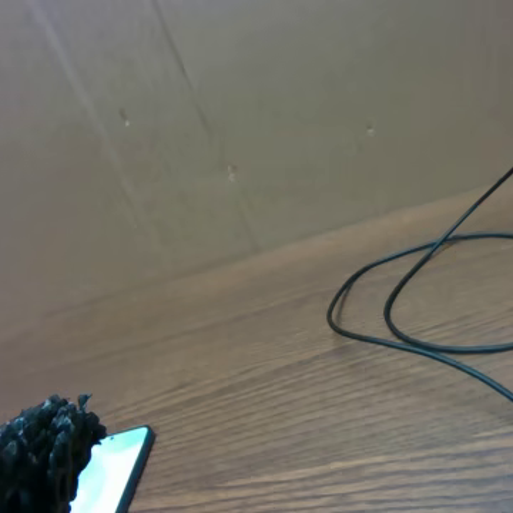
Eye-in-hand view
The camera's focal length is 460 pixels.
1. tool tip to the phone at (109, 478), distance please
33.4 cm
